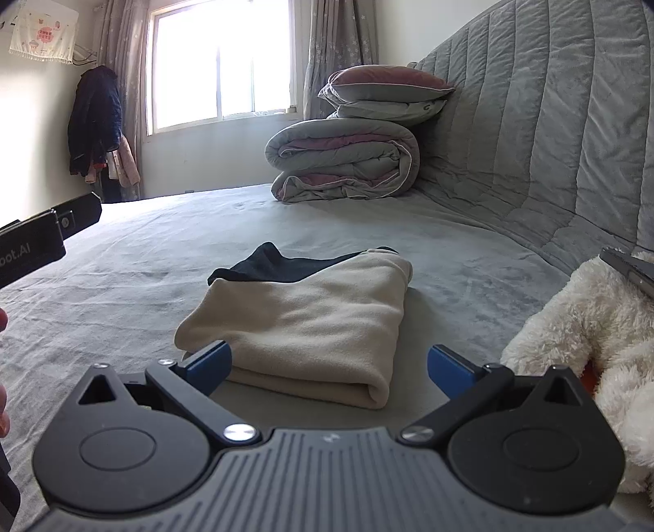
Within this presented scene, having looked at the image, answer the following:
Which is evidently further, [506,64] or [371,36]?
[371,36]

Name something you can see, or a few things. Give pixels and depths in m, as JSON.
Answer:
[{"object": "grey bed", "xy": [469, 242], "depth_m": 0.489}, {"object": "folded beige garment", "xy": [302, 323], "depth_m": 0.278}]

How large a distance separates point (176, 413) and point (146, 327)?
310 millimetres

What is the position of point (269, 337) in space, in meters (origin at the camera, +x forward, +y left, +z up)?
(0.262, 0.053, -0.059)

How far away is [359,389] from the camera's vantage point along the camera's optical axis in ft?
0.728

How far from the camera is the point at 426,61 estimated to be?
1055 mm

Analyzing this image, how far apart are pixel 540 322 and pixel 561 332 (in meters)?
0.027

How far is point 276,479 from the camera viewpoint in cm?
4.3

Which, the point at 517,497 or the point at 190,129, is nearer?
the point at 517,497

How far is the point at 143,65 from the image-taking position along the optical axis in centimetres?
188.6

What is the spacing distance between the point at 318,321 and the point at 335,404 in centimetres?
8.2

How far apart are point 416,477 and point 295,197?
38.08 inches

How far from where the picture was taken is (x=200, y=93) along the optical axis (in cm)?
222.0

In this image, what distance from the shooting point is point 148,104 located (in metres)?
2.113

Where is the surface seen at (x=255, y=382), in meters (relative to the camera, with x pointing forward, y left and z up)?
(0.236, 0.062, -0.093)

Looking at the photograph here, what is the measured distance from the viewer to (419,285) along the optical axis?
0.375 metres

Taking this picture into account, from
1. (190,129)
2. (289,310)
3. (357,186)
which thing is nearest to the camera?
(289,310)

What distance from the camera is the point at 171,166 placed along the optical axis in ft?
7.637
